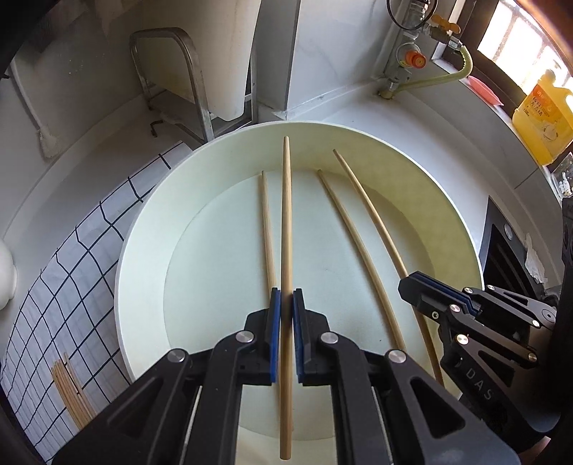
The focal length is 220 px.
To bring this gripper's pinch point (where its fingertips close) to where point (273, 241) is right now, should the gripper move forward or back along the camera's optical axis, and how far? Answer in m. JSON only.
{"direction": "forward", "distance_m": 0.059}

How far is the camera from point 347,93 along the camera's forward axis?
0.976 feet

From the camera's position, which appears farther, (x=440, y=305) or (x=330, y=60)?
(x=330, y=60)

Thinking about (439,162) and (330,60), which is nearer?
(330,60)

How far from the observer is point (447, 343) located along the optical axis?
0.266 ft

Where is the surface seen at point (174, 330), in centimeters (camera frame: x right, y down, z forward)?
(-9.1, 7.4, 15.3)

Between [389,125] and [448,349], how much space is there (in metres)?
0.375

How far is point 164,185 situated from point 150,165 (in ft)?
0.348

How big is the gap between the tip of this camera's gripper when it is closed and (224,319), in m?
0.064

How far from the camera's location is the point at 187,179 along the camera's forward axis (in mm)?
160

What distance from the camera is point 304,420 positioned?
0.132m

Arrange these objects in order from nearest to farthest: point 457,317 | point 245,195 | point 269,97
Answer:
point 457,317 < point 245,195 < point 269,97

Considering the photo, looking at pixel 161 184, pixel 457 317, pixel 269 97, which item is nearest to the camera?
pixel 457 317

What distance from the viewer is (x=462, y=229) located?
0.156m

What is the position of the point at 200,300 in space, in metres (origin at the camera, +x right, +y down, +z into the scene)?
(-0.070, 0.050, 0.165)

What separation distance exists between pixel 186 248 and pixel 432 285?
196 millimetres

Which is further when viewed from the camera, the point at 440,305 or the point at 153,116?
the point at 153,116

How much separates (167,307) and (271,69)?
0.269m

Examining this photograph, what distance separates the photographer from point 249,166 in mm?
201

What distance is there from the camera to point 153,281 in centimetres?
14.9

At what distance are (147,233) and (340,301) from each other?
0.534 ft

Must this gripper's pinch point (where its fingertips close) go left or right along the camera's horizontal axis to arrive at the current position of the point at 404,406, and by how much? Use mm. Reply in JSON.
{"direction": "right", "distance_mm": 35}

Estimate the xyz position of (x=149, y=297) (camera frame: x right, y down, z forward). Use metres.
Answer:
(-0.105, 0.044, 0.142)

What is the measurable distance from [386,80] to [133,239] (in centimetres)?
51.4

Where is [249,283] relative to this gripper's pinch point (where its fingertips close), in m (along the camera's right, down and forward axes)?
(-0.029, 0.001, 0.044)

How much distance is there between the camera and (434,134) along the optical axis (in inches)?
13.50

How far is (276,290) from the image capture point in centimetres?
11.8
